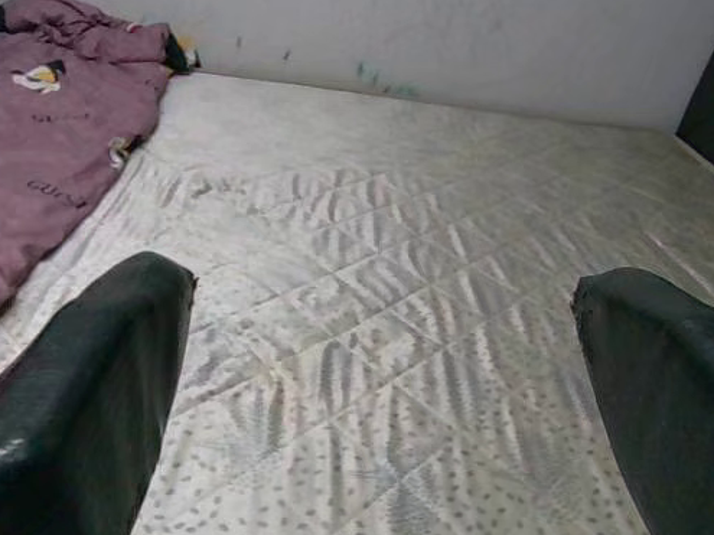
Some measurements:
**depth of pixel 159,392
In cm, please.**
8.3 cm or so.

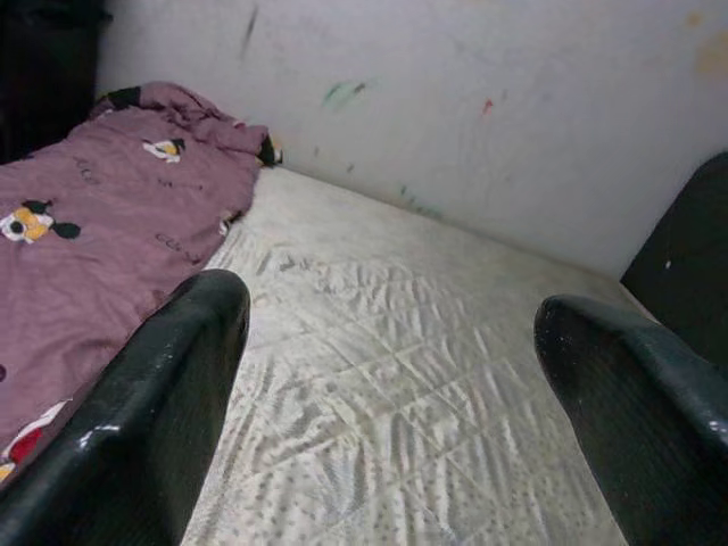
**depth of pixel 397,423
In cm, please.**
65.3 cm or so.

